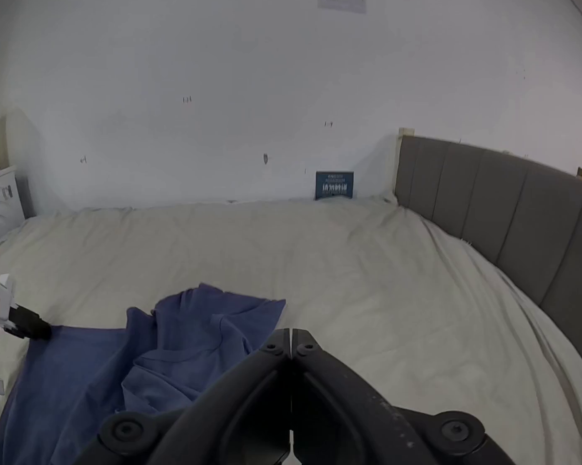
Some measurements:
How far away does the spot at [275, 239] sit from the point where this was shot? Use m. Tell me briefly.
Estimated at 0.655 m.
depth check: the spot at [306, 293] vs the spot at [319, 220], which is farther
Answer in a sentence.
The spot at [319, 220] is further.
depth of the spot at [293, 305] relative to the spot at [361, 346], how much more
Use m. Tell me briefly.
0.087 m behind.
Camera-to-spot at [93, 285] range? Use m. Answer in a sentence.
Its depth is about 0.425 m.
